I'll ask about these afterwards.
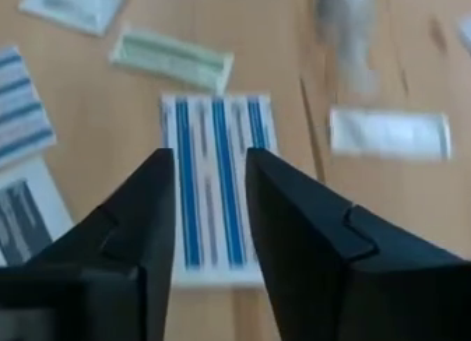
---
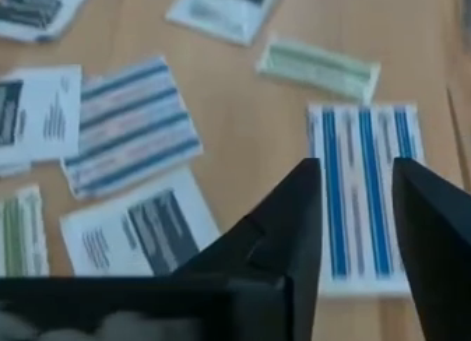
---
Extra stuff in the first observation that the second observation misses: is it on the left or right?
right
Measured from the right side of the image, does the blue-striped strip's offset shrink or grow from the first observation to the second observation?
shrink
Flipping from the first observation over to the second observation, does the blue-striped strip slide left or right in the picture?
right
